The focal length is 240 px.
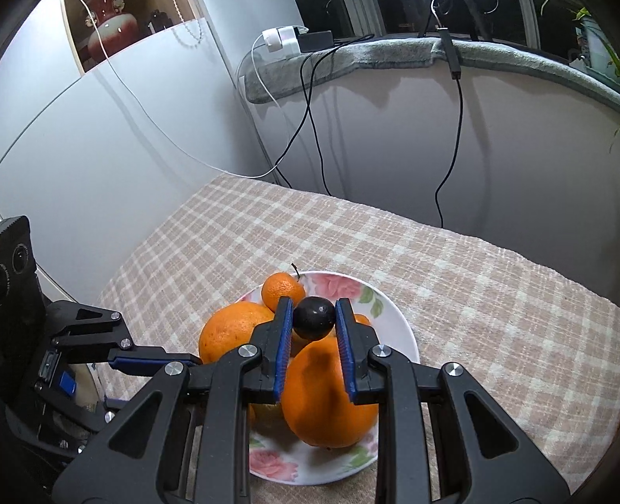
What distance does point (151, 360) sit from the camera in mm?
102

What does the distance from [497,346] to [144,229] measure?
0.623 m

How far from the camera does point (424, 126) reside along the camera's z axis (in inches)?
11.72

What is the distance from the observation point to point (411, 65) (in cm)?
23.0

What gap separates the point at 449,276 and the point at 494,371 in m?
0.104

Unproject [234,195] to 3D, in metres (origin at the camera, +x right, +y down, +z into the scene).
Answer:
(-0.144, -0.107, 0.435)

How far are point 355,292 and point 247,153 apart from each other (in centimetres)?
52.9

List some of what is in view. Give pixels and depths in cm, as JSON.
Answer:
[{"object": "beige checked cloth", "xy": [486, 310], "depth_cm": 17.1}, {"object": "smooth dark round fruit", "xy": [314, 318], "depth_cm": 11.9}, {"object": "floral plate", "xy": [392, 322], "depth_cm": 17.0}]

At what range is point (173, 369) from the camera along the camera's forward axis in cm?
6.5

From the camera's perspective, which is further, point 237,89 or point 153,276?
point 237,89

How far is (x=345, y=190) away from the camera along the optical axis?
1.761 ft

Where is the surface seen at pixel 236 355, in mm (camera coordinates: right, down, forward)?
(-26, 37, 77)

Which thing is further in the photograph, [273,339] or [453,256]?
[453,256]

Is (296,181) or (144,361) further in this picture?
(296,181)

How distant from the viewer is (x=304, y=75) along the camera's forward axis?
34.8cm

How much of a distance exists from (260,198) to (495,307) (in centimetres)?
36.6

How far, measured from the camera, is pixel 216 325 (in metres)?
0.156

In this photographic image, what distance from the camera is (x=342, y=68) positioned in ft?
0.964
